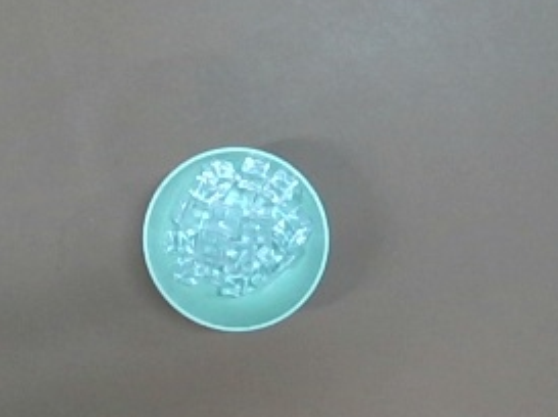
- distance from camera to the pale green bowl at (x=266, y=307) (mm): 598
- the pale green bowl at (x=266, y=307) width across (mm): 135
